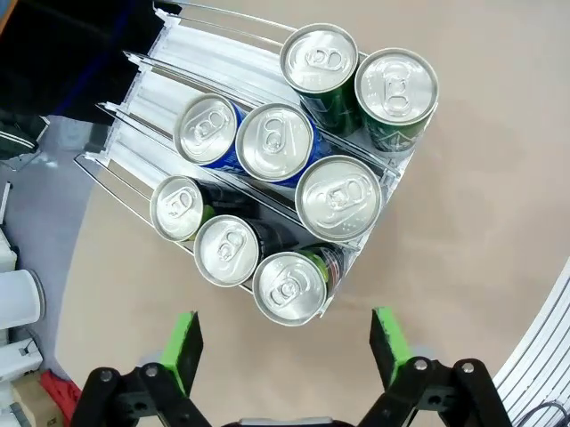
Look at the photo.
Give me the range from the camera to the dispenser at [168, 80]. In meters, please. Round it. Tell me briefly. In camera coordinates, the dispenser at [168, 80] has a depth of 0.38 m.
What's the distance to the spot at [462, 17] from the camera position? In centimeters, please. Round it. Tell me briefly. The estimated depth of the spot at [462, 17] from the camera is 28 cm.
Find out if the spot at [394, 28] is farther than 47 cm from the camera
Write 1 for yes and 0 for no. 0
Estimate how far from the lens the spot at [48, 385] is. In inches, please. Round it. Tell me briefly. In this image, the depth of the spot at [48, 385] is roughly 67 in.
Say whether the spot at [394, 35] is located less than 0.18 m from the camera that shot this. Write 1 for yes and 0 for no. 0
